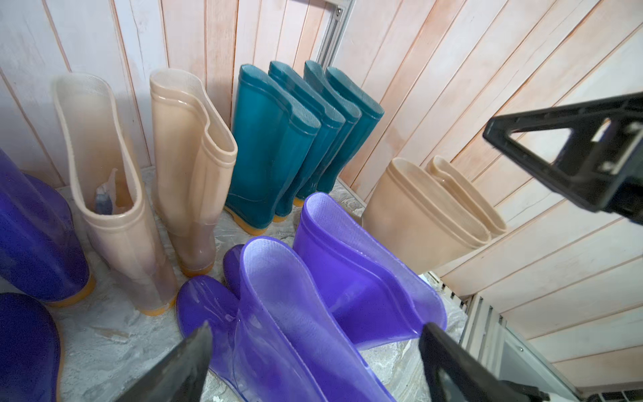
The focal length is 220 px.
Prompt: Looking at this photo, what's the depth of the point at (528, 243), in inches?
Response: 20.0 in

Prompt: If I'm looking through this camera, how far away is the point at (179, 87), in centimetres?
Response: 25.0 cm

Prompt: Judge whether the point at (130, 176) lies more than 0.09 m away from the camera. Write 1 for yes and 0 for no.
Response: 1

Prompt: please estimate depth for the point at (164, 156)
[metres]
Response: 0.272 m

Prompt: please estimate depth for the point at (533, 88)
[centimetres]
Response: 42.1 cm

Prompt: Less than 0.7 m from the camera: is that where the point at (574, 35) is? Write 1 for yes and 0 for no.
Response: 1

